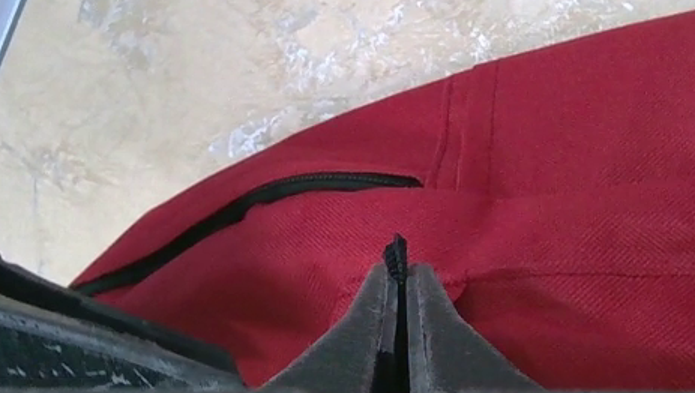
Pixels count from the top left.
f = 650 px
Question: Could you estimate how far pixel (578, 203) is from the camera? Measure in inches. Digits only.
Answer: 7.2

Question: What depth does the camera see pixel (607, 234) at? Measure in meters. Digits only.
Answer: 0.173

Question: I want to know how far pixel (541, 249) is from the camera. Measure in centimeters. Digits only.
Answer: 18.0

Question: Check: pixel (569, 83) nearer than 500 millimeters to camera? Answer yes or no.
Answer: Yes.

